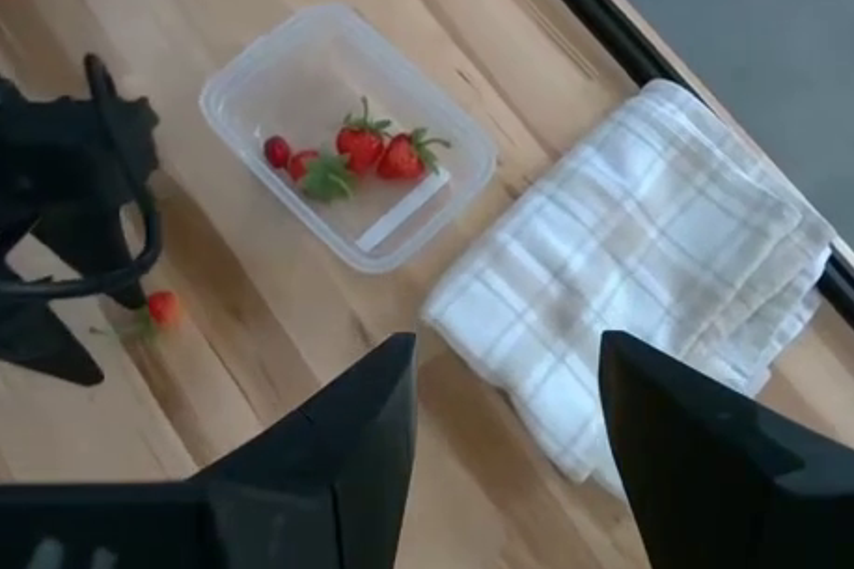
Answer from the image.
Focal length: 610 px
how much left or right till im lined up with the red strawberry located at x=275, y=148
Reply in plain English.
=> The lateral shift required before the jaws line up with the red strawberry located at x=275, y=148 is 14cm left.
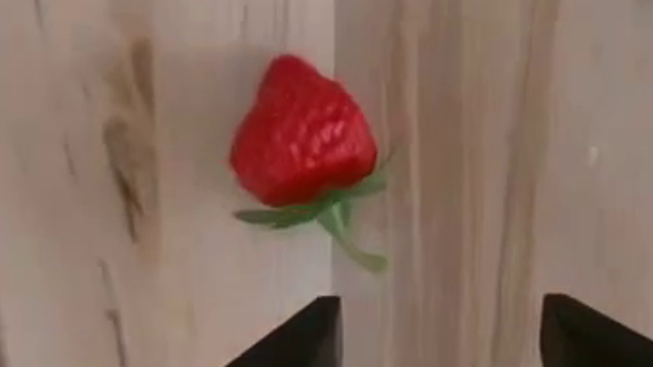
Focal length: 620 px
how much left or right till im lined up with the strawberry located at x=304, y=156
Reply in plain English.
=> The lateral shift required before the jaws line up with the strawberry located at x=304, y=156 is 3cm left.
